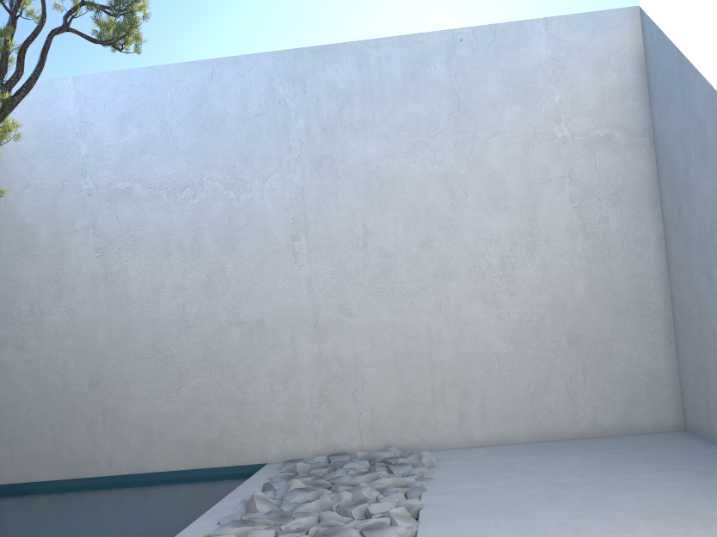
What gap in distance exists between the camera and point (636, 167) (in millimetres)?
4903

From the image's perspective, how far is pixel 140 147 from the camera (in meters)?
5.27

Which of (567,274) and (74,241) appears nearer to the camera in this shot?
(567,274)

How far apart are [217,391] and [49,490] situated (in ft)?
4.27

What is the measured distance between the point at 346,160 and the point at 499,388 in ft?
5.97

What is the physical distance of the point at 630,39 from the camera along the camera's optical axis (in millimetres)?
4971

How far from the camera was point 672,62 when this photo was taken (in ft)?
14.5

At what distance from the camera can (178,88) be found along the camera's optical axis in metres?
5.27

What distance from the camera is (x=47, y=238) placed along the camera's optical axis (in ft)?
17.4

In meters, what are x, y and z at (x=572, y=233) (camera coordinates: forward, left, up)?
(4.91, -1.38, 0.23)

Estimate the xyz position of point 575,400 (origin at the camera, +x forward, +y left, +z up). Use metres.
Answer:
(4.83, -1.40, -0.85)

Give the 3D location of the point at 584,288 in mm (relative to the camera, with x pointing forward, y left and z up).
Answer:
(4879, -1458, -128)

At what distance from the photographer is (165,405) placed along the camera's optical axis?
5.11m

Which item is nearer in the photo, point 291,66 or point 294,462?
point 294,462

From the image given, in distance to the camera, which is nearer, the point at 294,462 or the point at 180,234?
the point at 294,462

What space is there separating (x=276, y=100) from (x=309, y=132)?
31 centimetres

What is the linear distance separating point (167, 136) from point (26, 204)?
1.10m

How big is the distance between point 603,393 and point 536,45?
7.59 ft

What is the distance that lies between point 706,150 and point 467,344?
183 centimetres

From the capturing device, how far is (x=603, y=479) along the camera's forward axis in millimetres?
3555

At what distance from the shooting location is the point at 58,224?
5.29m
